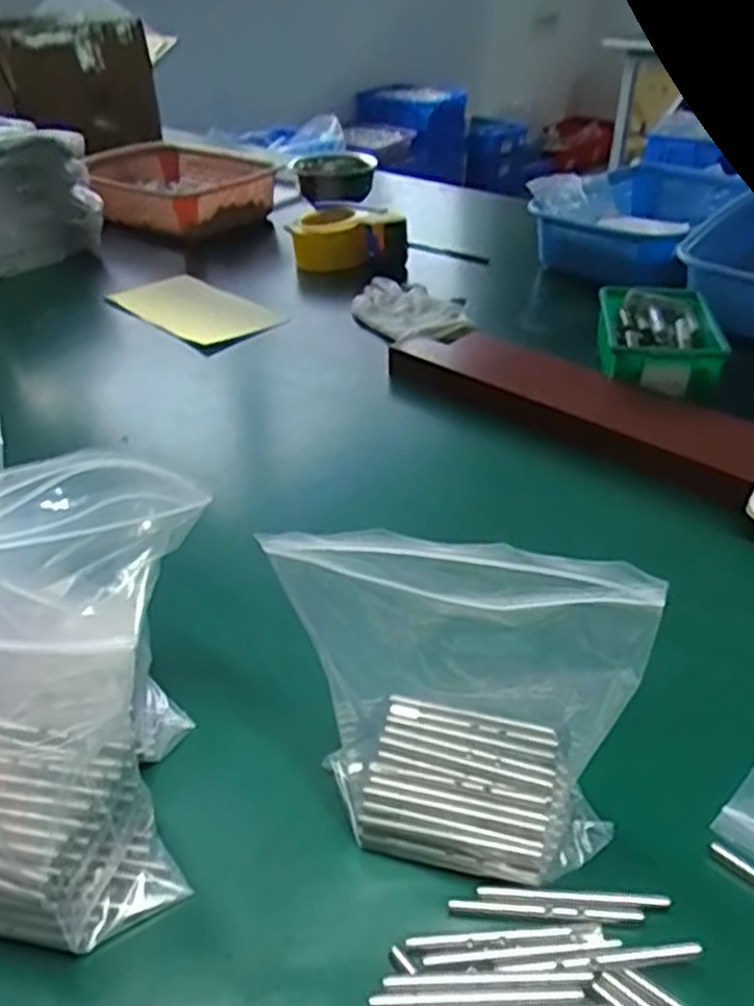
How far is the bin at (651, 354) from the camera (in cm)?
71.1
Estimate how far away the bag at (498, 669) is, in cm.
32.3
